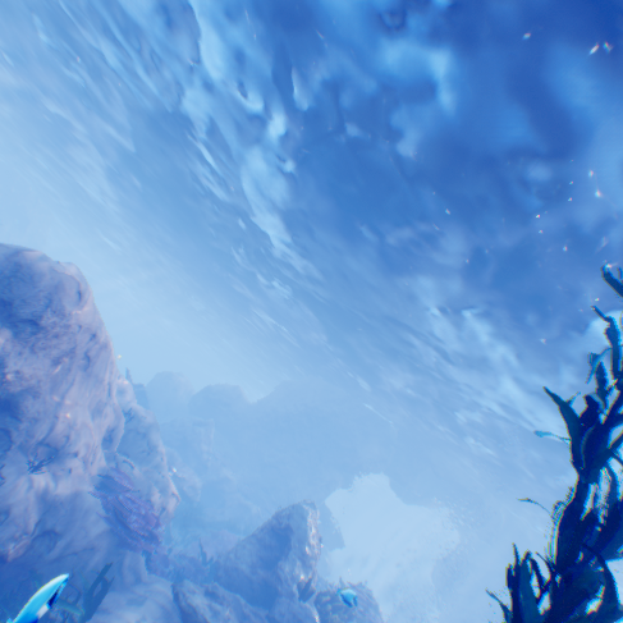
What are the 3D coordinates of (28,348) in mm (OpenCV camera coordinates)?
(-6205, 816, 8545)

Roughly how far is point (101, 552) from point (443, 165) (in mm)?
12144

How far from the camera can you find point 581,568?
4.16 meters

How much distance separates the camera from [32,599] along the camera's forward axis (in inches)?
93.9

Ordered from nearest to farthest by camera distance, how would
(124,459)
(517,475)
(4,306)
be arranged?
(4,306) → (124,459) → (517,475)

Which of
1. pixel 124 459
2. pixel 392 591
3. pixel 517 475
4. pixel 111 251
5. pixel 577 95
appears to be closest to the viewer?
pixel 577 95

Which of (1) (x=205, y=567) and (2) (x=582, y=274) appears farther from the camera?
(1) (x=205, y=567)

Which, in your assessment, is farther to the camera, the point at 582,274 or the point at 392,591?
the point at 392,591

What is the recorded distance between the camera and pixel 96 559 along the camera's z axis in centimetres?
884

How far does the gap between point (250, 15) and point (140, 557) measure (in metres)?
13.9

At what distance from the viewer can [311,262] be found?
59.6ft

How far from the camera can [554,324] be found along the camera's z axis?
12409 mm

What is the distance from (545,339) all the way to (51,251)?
87.0 metres

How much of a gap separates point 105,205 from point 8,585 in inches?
1094

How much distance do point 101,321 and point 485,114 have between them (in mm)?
10729

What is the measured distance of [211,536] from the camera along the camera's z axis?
19935 millimetres

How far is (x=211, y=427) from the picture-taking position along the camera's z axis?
84.5 feet

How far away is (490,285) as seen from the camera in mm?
12690

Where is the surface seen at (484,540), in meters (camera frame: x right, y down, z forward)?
(12.00, 16.10, 29.21)

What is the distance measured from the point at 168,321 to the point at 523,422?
1944 inches

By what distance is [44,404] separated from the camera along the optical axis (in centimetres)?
900

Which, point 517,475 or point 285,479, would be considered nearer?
point 517,475

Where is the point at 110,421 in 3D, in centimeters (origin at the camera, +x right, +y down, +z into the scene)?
(-629, 344, 1230)
